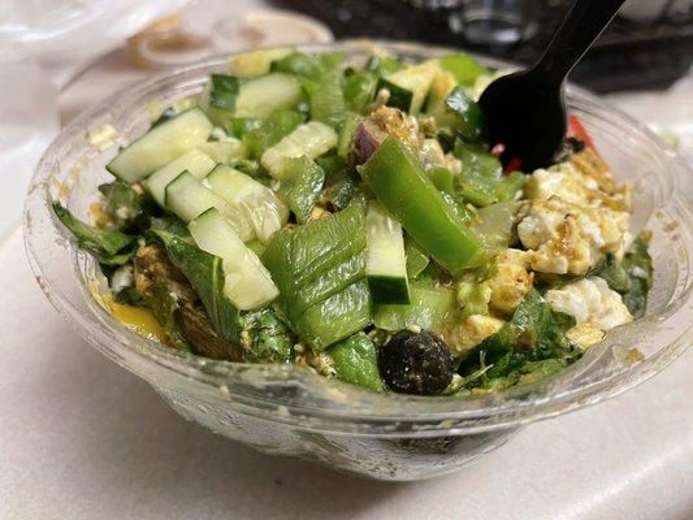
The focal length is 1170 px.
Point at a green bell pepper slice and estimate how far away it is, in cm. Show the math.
Pixel: (420, 207)
Opposite edges: (375, 152), (470, 267)
Size in pixels = √((470 - 375)² + (267 - 152)²) = 149 px
Real size ≈ 3.9 cm
Depth = focal length · real size / size in pixels = 1170 · 3.9 / 149 = 30.6 cm
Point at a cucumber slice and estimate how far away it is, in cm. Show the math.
Pixel: (161, 146)
Opposite edges: (112, 173), (207, 118)
Size in pixels = √((207 - 112)² + (173 - 118)²) = 110 px
Real size ≈ 3.1 cm
Depth = focal length · real size / size in pixels = 1170 · 3.1 / 110 = 33.0 cm
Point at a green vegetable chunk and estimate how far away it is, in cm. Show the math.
Pixel: (323, 276)
Opposite edges: (321, 349), (324, 217)
Size in pixels = √((324 - 321)² + (349 - 217)²) = 132 px
Real size ≈ 3.3 cm
Depth = focal length · real size / size in pixels = 1170 · 3.3 / 132 = 29.2 cm
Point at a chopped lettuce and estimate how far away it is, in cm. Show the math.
Pixel: (98, 239)
Opposite edges: (53, 209), (130, 258)
Size in pixels = √((130 - 53)² + (258 - 209)²) = 91 px
Real size ≈ 2.5 cm
Depth = focal length · real size / size in pixels = 1170 · 2.5 / 91 = 32.1 cm
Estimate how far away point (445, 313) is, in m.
0.31
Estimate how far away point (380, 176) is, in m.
0.31
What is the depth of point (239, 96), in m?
0.35
